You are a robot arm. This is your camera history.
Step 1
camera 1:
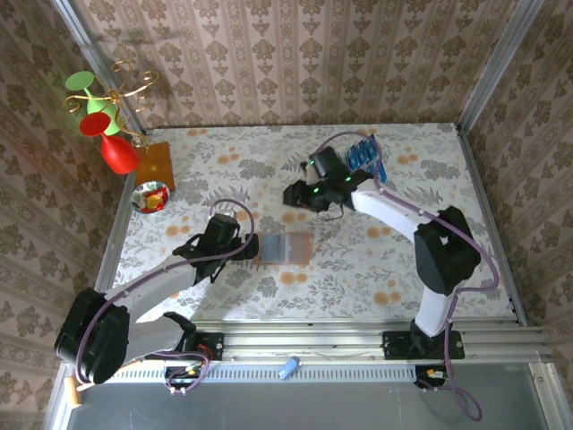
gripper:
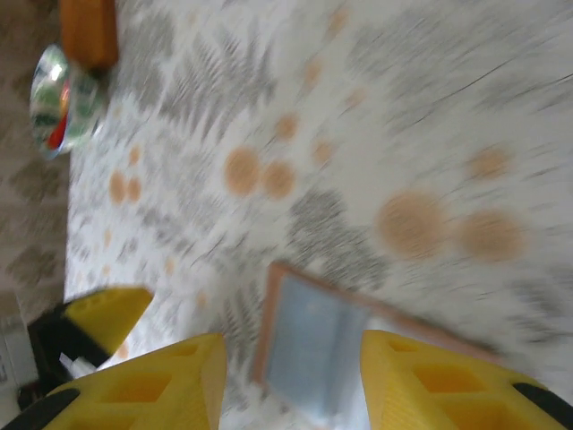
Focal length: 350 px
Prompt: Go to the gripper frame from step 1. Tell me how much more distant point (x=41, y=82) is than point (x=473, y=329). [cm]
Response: 25.1cm, approximately.

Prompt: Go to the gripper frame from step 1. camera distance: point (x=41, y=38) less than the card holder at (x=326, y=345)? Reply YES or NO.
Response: NO.

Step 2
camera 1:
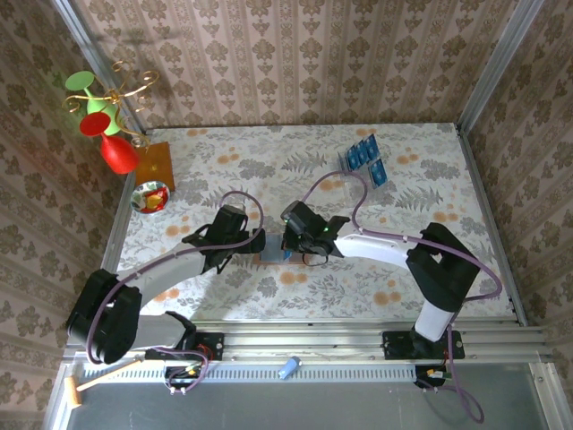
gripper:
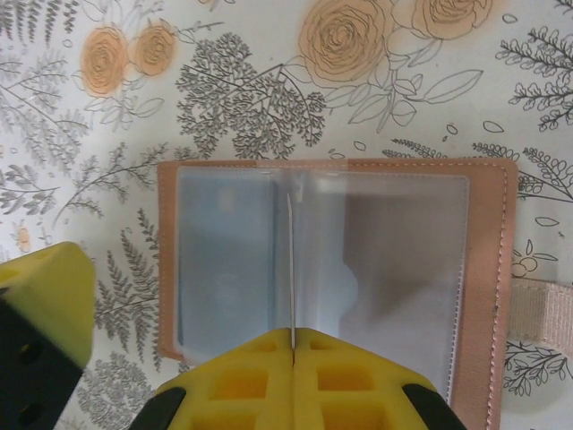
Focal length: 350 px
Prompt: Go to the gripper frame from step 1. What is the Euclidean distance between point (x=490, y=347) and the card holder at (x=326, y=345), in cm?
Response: roughly 10.4cm

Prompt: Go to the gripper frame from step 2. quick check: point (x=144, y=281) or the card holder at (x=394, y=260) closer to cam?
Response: Looks like the card holder at (x=394, y=260).

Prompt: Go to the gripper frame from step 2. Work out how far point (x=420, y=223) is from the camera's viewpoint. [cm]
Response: Point (x=420, y=223) sits about 13.2cm away.

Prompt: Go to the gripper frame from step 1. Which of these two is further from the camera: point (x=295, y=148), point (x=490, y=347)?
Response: That would be point (x=295, y=148).

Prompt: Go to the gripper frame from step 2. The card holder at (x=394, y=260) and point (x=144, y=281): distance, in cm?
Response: I get 14.1cm.

